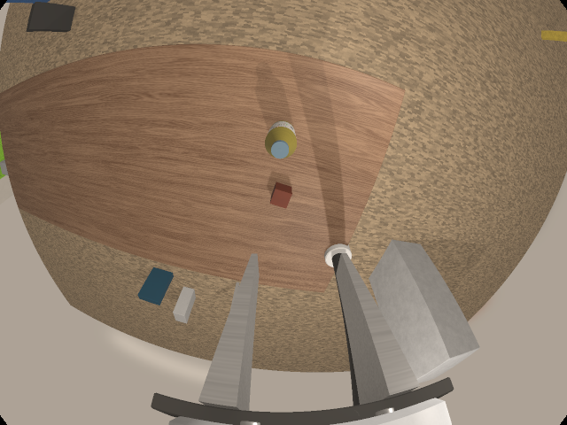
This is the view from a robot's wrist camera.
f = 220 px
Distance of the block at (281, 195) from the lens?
53.7 cm

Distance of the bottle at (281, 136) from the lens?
36.7 cm

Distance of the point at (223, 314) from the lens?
247.2 cm

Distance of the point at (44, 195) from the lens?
58.4 cm

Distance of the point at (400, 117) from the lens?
126.7 cm

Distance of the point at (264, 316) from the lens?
245.2 cm

